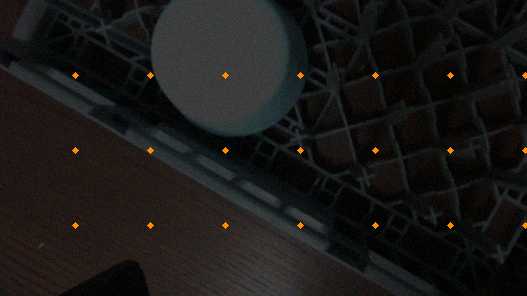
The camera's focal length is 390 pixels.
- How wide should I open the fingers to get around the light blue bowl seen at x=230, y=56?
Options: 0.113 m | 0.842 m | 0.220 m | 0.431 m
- 0.113 m
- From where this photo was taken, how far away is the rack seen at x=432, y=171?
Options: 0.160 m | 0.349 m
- 0.349 m
